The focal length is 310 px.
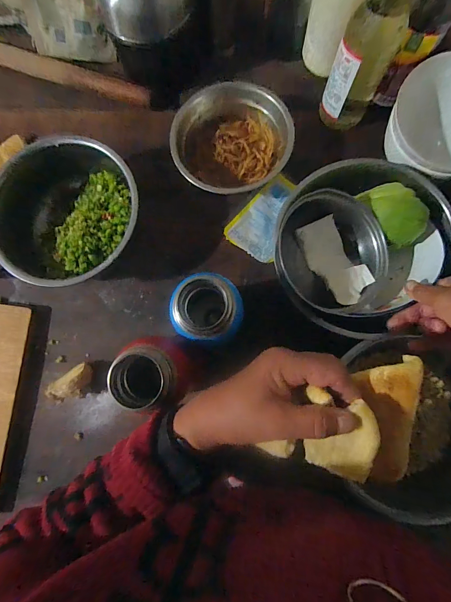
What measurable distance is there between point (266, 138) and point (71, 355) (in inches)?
17.12

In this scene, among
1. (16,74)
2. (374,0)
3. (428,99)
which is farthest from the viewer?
(16,74)

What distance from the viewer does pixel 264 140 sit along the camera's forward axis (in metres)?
0.472

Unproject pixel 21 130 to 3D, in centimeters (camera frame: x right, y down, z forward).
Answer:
(-34.6, -28.9, 52.4)

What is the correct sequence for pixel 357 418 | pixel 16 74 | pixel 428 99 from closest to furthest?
pixel 357 418
pixel 428 99
pixel 16 74

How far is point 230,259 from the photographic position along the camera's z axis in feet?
1.519

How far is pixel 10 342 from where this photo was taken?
438mm

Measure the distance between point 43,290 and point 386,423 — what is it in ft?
1.516

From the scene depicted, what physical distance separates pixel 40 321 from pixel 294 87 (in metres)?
0.546

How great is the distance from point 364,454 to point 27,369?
0.445 meters

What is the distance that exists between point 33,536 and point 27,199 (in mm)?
395

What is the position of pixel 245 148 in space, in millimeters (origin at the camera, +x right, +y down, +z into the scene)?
(29, -228, 472)

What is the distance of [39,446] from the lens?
1.426 feet

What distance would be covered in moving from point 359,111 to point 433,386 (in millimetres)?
391

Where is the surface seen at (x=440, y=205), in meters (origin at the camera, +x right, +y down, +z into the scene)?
(0.253, -0.112, 0.374)

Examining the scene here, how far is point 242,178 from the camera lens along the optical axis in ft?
1.521

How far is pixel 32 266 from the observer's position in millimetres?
436

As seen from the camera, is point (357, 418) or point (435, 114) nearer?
point (357, 418)

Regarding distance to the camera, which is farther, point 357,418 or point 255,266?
point 255,266

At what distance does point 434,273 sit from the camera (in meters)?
0.357

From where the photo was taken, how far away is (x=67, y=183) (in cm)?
46.1

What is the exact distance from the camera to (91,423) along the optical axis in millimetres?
435
